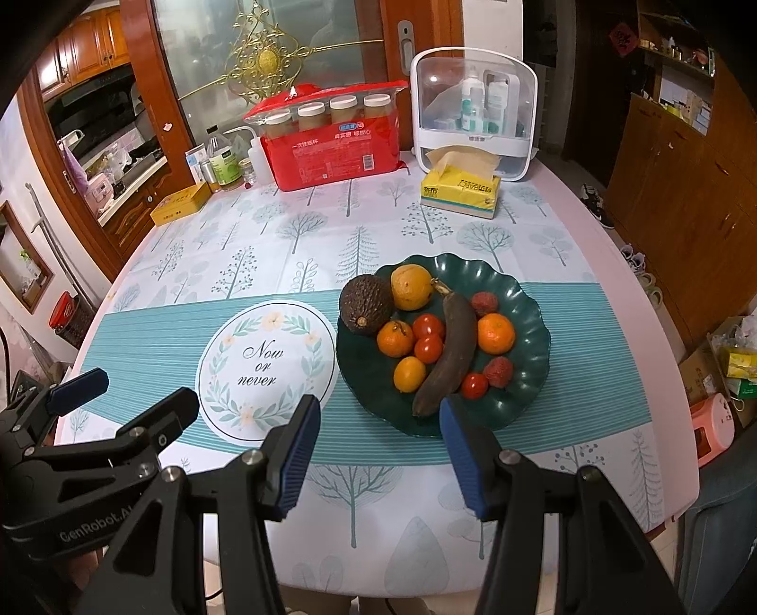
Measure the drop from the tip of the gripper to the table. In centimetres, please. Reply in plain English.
I'd estimate 15.8 centimetres.
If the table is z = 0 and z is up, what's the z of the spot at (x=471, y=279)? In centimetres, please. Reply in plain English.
Its height is 1.5 centimetres.
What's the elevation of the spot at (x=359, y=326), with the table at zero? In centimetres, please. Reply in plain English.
It's 5.2 centimetres up.
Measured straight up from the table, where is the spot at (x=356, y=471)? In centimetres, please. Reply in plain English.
Its height is 0.0 centimetres.
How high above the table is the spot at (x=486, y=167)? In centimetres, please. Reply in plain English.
It's 7.9 centimetres up.
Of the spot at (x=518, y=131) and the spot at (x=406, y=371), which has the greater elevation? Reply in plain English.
It's the spot at (x=518, y=131).
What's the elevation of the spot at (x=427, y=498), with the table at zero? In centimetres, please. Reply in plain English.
It's 0.0 centimetres up.
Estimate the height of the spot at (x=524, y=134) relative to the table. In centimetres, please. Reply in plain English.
It's 12.0 centimetres up.
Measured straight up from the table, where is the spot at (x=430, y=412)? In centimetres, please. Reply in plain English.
It's 2.6 centimetres up.
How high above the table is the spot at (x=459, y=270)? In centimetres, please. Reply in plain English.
It's 1.9 centimetres up.
